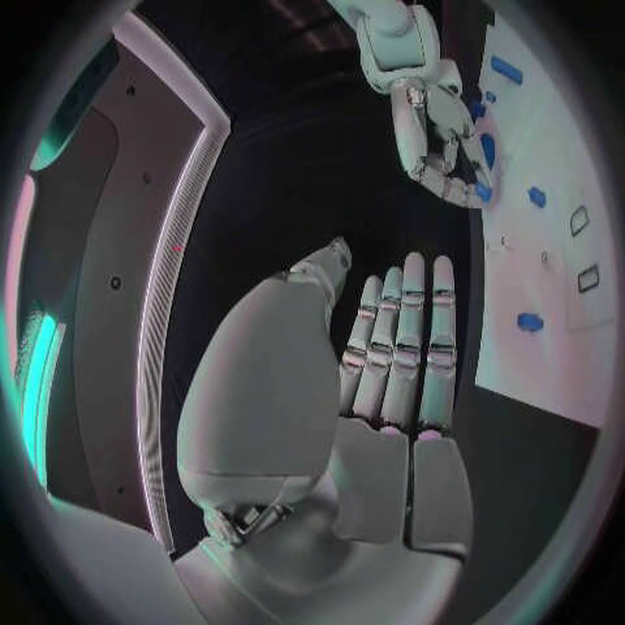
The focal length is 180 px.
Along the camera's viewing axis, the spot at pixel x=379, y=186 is 588 millimeters out.
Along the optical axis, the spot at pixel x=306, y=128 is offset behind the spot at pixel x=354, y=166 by 144 millimeters.
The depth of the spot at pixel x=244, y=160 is 877 millimeters.
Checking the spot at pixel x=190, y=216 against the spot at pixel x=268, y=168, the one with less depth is the spot at pixel x=268, y=168.
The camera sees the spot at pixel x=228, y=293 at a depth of 720 millimeters.
